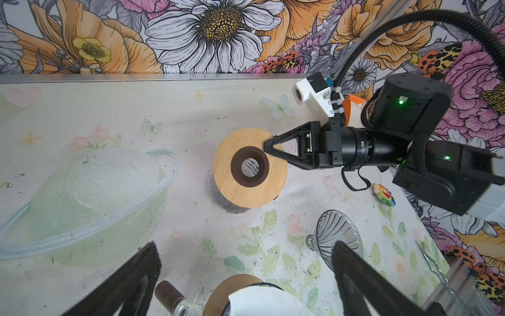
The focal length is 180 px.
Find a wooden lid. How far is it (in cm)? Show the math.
Pixel: (248, 191)
Edges: (230, 134), (268, 203)
Apparent size = √((268 - 230)² + (203 - 134)²) = 79 px
Real size ≈ 12.5 cm
Depth = focal length × real size / apparent size = 180 × 12.5 / 79 = 28.5 cm
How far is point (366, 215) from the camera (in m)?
0.500
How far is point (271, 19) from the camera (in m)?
0.475
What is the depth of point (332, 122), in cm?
24.5
